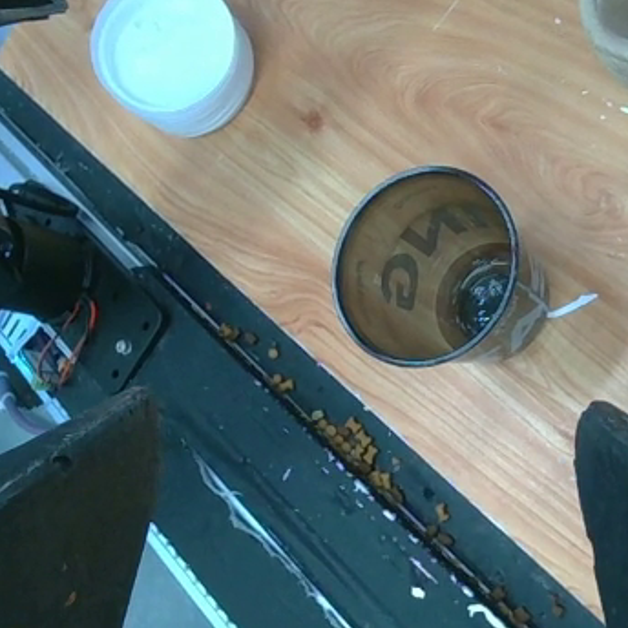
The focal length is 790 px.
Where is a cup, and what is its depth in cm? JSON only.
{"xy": [170, 48], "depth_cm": 50.1}
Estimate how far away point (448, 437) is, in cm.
41.9
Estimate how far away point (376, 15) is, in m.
0.491
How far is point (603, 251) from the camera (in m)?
0.397
